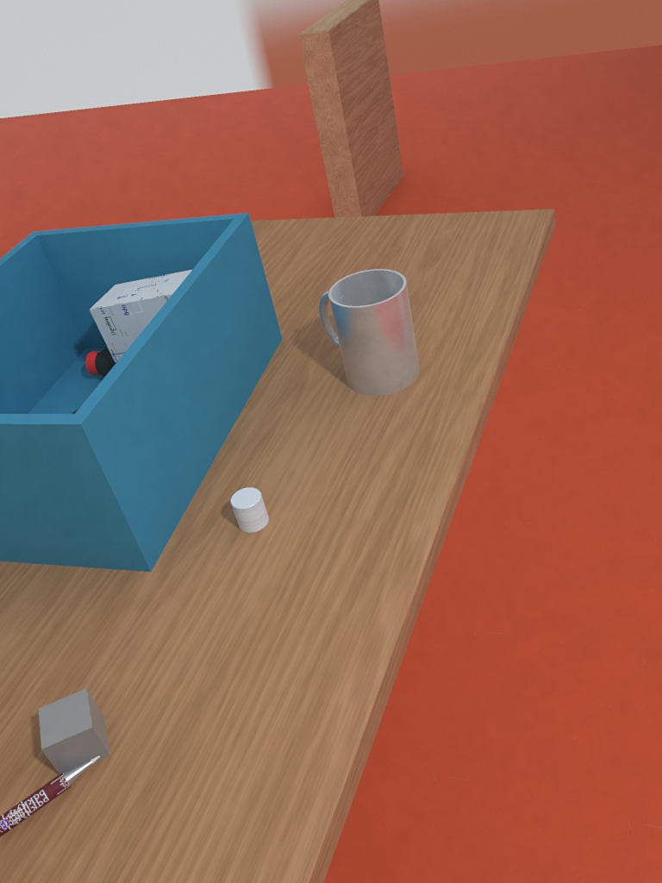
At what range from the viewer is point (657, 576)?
155.2 centimetres

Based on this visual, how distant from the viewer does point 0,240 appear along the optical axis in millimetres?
3873

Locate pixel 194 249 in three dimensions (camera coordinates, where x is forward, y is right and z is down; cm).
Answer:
(96.5, -16.3, -22.9)

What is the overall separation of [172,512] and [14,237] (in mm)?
3536

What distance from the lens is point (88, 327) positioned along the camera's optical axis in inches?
42.75

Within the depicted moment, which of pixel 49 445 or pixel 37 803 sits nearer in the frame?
pixel 37 803

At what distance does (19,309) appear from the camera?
98.4cm

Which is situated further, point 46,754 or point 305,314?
point 305,314

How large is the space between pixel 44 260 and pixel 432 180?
264.4cm

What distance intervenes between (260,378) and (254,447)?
137 mm

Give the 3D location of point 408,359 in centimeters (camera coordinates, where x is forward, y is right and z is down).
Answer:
(87.6, 8.4, -8.9)

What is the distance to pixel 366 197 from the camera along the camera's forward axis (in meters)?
3.116

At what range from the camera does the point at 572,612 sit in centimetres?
152.4

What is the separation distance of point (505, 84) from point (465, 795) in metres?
3.940

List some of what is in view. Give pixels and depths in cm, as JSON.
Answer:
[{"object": "cylinder", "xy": [249, 510], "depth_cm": 73.5}]

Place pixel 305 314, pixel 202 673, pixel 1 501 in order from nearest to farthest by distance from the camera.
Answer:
pixel 202 673
pixel 1 501
pixel 305 314

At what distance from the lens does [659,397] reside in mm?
1975

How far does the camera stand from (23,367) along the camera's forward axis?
0.993 metres
